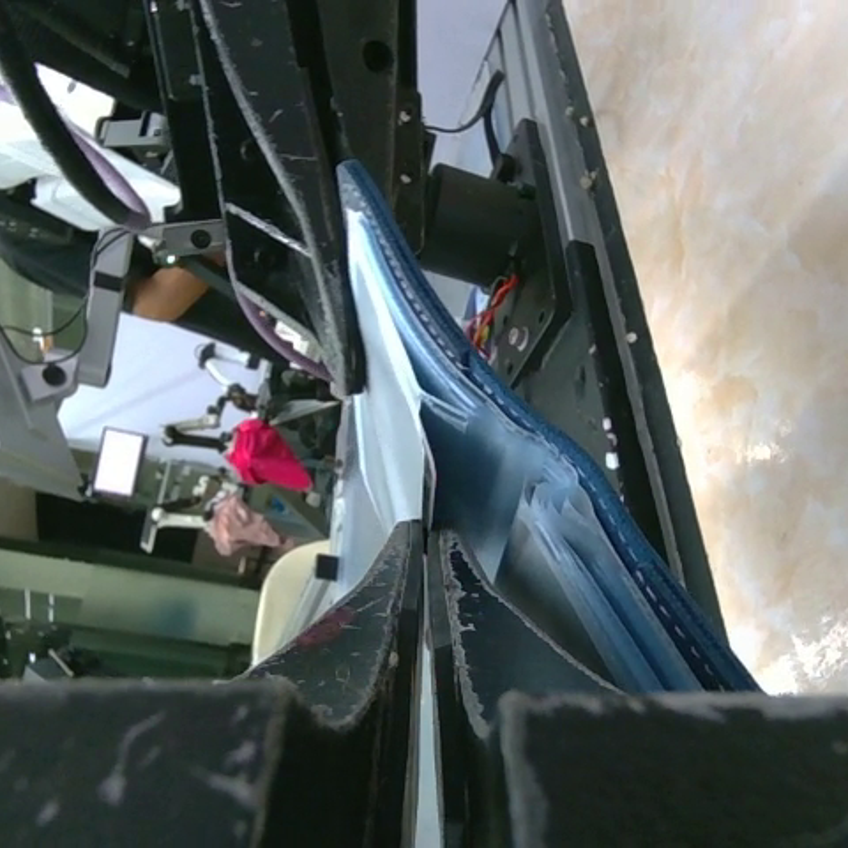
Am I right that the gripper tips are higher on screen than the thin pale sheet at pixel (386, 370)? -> No.
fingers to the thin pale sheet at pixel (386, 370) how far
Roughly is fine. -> Estimated at 0.03 meters.
